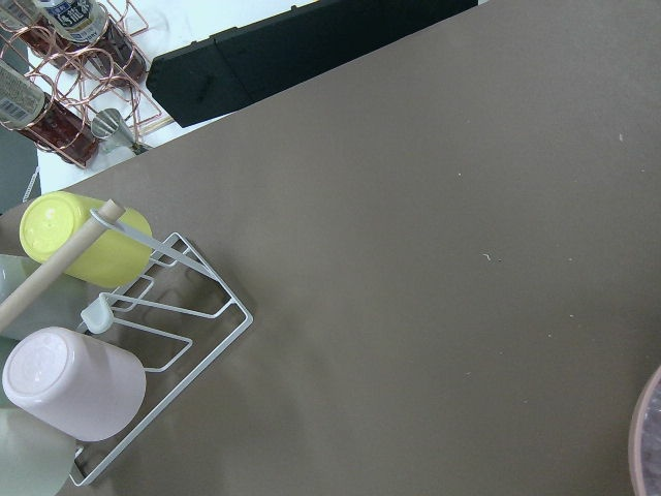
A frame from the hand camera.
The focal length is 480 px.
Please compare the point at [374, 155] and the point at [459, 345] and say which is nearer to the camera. I'd say the point at [459, 345].
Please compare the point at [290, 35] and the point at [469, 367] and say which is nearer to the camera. I'd say the point at [469, 367].
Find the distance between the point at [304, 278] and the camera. Depth: 0.471m.
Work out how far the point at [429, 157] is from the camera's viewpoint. The depth is 0.478m.
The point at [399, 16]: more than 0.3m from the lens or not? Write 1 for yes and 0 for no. 1
